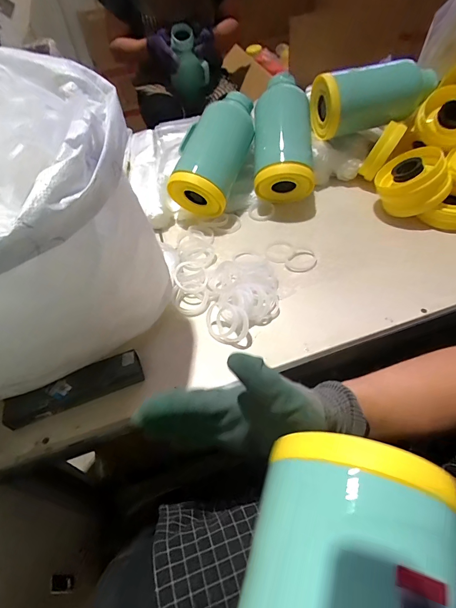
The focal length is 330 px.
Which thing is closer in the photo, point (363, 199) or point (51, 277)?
point (51, 277)

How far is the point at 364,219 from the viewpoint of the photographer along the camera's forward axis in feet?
2.610

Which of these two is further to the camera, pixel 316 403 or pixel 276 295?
pixel 276 295

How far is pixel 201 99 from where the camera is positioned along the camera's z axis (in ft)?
4.358

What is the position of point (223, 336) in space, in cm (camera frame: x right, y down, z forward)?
(-0.7, 5.5, 56.4)

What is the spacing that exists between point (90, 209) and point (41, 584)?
60.7 cm

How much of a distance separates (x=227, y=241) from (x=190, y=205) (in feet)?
0.418

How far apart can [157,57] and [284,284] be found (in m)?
1.108

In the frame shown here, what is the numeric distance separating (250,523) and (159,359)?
10.73 inches

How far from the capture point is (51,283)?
1.090ft

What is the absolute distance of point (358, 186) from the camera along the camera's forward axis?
881mm

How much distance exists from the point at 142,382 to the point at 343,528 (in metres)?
0.387

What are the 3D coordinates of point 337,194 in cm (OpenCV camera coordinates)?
(28.2, -28.2, 85.9)

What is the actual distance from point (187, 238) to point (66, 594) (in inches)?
27.28

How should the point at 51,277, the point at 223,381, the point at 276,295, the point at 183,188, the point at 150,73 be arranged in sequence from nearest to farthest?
the point at 51,277 < the point at 223,381 < the point at 276,295 < the point at 183,188 < the point at 150,73

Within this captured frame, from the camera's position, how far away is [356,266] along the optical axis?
2.252ft

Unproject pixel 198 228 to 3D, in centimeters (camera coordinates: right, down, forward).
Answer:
(-6.7, -17.1, 75.9)

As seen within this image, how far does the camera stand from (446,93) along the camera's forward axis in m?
0.905

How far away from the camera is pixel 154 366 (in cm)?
54.3

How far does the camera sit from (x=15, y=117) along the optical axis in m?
0.289

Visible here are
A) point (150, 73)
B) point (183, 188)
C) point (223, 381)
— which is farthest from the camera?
point (150, 73)

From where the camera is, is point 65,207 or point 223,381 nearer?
point 65,207

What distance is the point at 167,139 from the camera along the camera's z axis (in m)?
0.953
